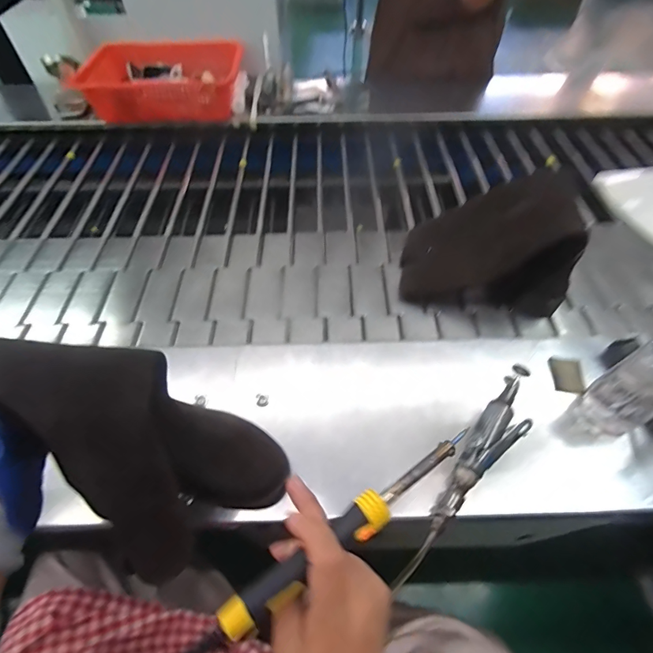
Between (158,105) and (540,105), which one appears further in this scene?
(540,105)

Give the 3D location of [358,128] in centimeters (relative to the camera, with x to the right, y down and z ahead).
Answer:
(9.0, -55.7, 109.7)

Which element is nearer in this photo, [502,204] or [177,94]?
[502,204]

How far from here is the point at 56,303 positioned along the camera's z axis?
2.431 ft

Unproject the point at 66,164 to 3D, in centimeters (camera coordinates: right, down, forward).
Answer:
(-72.2, -45.1, 108.3)

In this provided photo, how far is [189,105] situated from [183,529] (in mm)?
1047

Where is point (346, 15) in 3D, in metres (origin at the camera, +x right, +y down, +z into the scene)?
(0.102, -1.554, 1.949)

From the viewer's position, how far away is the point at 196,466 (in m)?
0.42

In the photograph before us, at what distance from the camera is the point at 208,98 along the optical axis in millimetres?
1026

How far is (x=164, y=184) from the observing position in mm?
1023

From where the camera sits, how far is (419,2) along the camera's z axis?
36.92 inches

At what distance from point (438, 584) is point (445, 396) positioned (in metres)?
0.82

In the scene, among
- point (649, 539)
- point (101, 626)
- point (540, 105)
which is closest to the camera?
point (101, 626)

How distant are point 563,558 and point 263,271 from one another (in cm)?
107.0

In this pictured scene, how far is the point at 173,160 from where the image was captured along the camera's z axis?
1.04 metres

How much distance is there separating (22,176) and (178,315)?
2.456 ft

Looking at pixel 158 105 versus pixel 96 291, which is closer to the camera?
pixel 96 291

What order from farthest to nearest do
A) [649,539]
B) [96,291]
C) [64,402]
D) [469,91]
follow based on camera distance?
[469,91] > [649,539] > [96,291] > [64,402]

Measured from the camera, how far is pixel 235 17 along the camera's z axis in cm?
136.2

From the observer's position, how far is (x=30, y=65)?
1.21 metres

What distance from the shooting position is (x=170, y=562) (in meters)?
0.41

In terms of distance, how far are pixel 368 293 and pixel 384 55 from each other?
808mm

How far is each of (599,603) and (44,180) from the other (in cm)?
182.7
